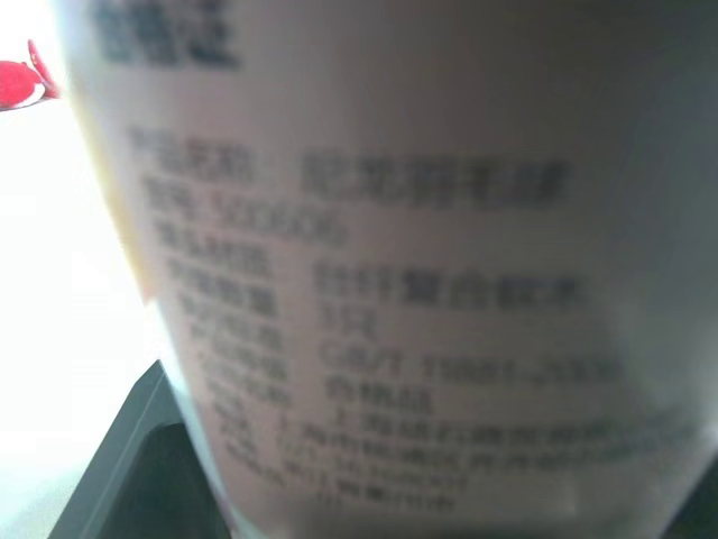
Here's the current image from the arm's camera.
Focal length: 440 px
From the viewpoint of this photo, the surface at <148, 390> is 2.7 inches away.
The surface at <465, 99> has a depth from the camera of 1.3 inches.
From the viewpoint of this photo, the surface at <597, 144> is 1.3 inches away.
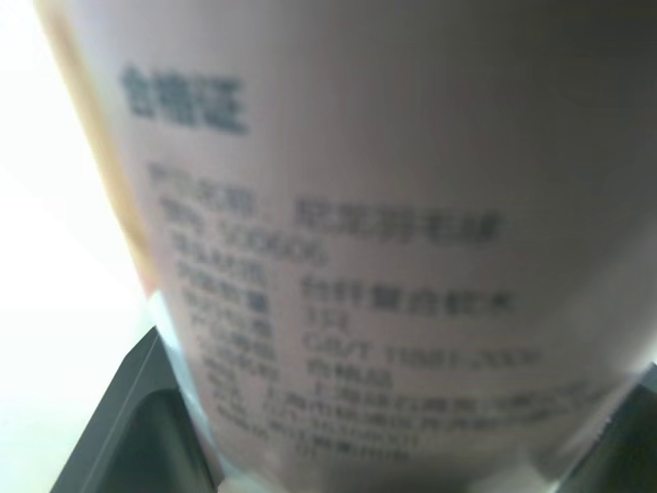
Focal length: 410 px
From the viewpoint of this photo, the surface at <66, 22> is 1.6 inches away.
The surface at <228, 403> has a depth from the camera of 2.5 inches.
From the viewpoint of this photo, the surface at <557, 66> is 1.3 inches away.
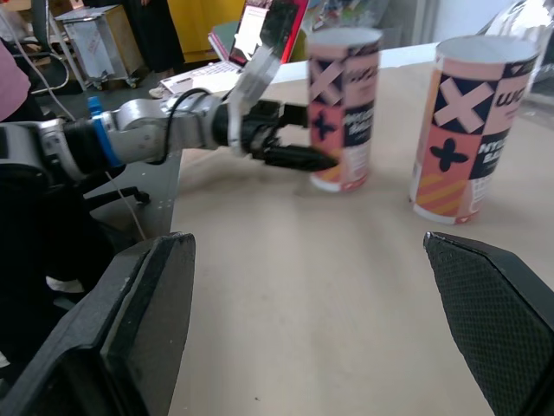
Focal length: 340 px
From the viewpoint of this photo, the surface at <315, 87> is 12.0 inches away.
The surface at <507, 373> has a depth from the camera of 2.6 inches.
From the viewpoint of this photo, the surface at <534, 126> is 16.7 inches away.
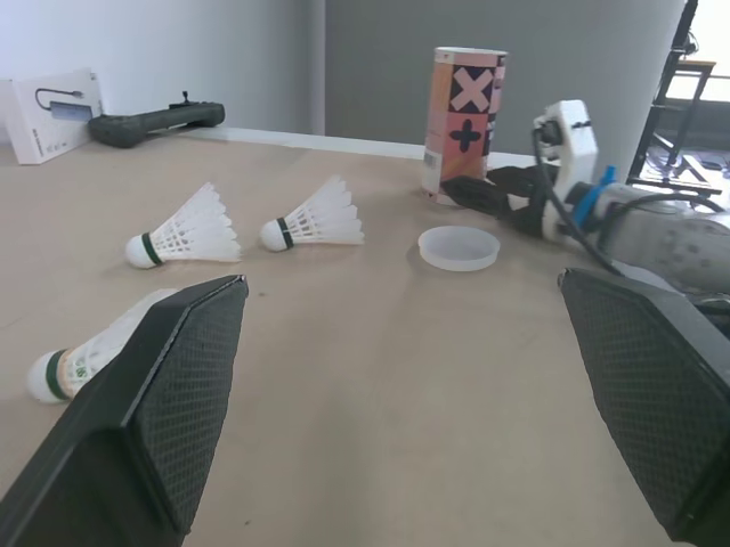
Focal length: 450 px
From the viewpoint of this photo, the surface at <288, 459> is 7.3 inches away.
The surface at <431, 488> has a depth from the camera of 7.0 inches.
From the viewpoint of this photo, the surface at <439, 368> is 9.5 inches away.
